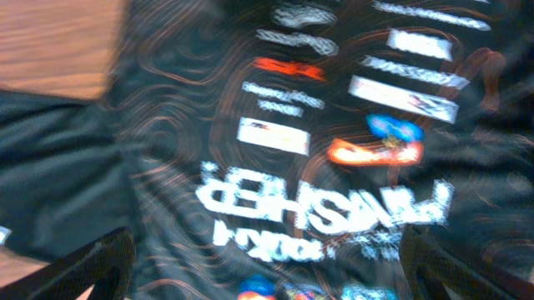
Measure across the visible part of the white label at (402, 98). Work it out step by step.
Real size ≈ 12.8 cm
Opposite edges: (350, 84), (456, 113)
Apparent size = sqrt((456 - 350)^2 + (113 - 84)^2) = 110 px
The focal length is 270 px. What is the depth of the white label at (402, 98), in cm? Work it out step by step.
Depth = focal length * real size / apparent size = 270 * 12.8 / 110 = 31.4 cm
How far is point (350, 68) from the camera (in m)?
0.304
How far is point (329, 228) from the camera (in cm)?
31.0
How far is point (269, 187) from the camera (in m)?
0.304
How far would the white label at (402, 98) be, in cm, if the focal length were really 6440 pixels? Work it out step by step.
Depth = focal length * real size / apparent size = 6440 * 12.8 / 110 = 749.4 cm
